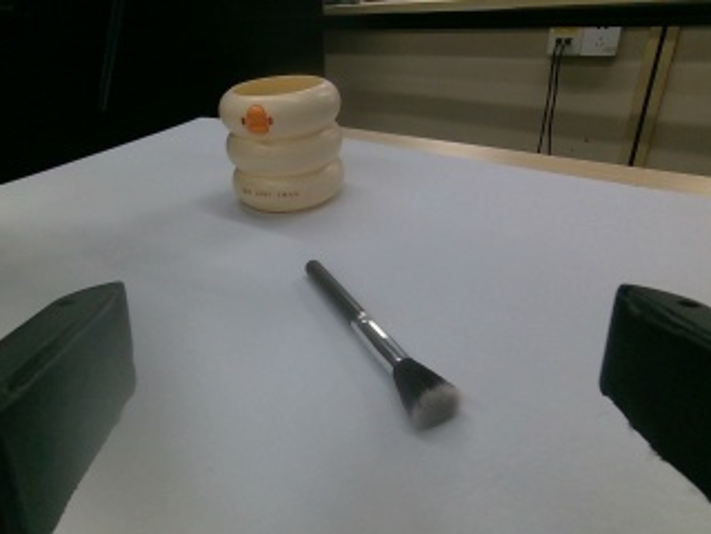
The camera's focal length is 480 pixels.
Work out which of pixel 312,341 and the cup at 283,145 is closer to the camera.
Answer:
pixel 312,341
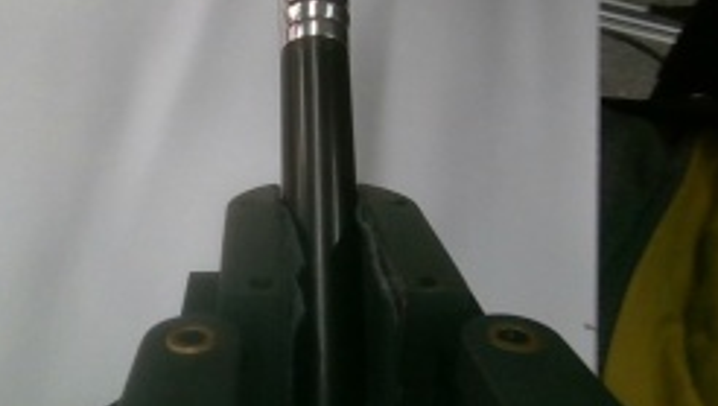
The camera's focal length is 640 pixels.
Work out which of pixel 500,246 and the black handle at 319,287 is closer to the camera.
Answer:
the black handle at 319,287
